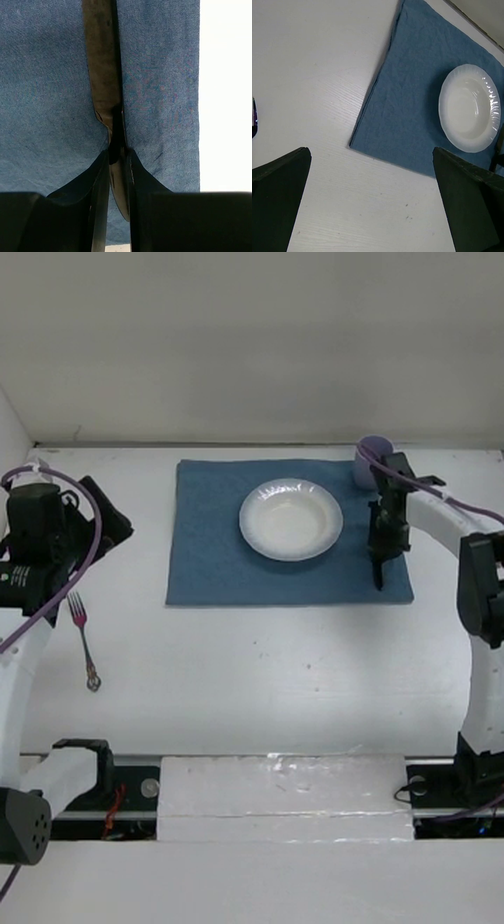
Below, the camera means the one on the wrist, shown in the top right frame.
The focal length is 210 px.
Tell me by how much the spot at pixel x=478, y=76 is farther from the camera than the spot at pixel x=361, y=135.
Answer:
about 4.1 in
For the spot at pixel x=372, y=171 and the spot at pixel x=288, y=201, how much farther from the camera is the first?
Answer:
about 11.6 in
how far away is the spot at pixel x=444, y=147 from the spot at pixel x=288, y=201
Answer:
about 16.9 in
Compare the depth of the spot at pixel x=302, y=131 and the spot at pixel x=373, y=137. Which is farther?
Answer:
the spot at pixel x=373, y=137
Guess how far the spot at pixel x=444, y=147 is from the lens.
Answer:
about 19.2 in
